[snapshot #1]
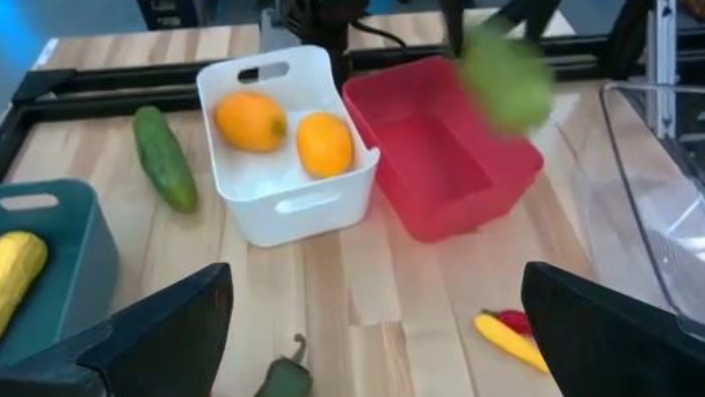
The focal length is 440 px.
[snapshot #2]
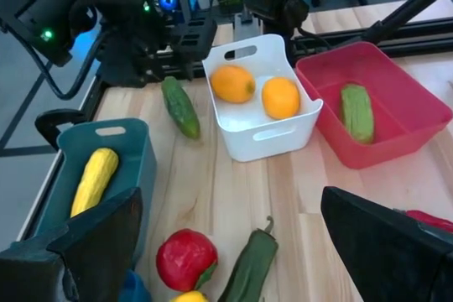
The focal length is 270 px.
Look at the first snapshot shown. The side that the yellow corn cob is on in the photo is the left.
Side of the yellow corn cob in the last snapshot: left.
